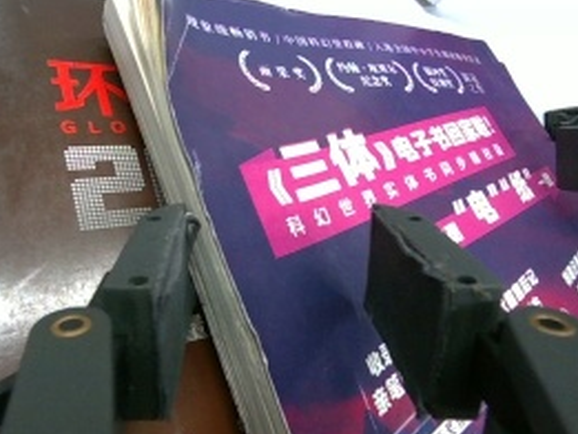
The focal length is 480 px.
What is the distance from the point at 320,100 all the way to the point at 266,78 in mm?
19

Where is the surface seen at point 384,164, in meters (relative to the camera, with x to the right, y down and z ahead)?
(0.027, -0.015, 0.143)

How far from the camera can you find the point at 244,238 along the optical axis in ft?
0.307

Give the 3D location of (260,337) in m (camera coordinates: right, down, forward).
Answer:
(-0.006, 0.025, 0.098)

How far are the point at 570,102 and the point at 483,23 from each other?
0.221 feet

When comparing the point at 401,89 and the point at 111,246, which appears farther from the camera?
the point at 401,89

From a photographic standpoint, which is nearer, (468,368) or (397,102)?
(468,368)

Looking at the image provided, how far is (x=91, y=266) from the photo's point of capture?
10.3 centimetres

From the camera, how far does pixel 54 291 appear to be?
9.6cm

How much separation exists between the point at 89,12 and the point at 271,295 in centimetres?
10.3

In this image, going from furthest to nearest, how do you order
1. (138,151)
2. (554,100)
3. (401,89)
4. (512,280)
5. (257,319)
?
(554,100) → (401,89) → (512,280) → (138,151) → (257,319)

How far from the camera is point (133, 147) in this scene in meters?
0.122

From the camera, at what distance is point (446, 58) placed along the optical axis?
0.207 meters

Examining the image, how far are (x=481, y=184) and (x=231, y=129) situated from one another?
0.345ft

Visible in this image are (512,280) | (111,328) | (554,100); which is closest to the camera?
(111,328)

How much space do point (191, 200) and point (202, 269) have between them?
0.014 meters

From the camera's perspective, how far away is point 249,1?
0.506 feet

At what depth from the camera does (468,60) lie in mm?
221

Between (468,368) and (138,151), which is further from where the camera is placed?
(138,151)

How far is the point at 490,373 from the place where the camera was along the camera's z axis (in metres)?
0.069

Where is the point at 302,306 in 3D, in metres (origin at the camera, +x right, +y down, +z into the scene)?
(0.002, 0.017, 0.094)

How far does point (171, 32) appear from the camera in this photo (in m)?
0.109

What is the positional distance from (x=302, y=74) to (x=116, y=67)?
54 millimetres
